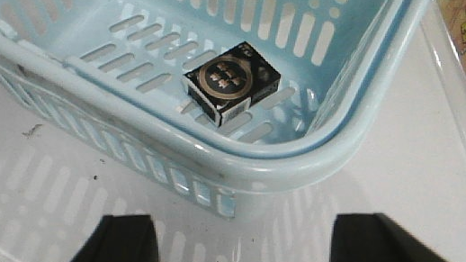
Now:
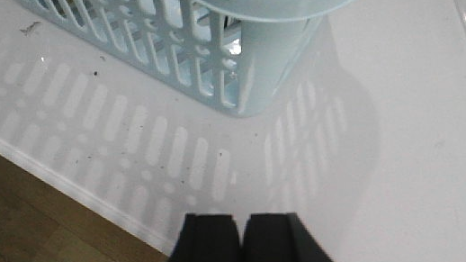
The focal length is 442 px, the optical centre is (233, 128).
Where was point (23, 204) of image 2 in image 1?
hidden
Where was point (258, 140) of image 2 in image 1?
[255, 244]
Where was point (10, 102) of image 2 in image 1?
[11, 209]
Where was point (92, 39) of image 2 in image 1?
[92, 144]
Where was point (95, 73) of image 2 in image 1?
[95, 177]
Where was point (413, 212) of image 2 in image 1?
out of view
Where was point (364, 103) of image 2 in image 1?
[359, 203]
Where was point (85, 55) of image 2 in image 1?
[86, 157]
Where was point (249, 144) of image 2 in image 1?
[246, 249]
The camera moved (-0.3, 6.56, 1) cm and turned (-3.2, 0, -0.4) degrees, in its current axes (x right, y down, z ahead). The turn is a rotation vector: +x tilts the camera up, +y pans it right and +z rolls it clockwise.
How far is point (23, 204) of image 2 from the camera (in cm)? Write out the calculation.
Match in image 1: hidden, so can't triangulate
Depth by eye ~ 111.1 cm
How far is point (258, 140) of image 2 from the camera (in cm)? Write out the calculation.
Match in image 1: (255, 244)
Lens distortion: small
With the camera's turn undone = (255, 244) rotated by (3.2, 0, 0.4) degrees = (254, 218)
Shift in y = 218 - 140 = 78 px
Pixels from centre = 218 - 128 = 90 px
Depth = (focal length * move down - pixels from centre * move ahead) / shift = (442 * 6.56 - 90 * 1) / 78 = (2899.52 - 90) / 78 = 2809.52 / 78 = 36.0 cm
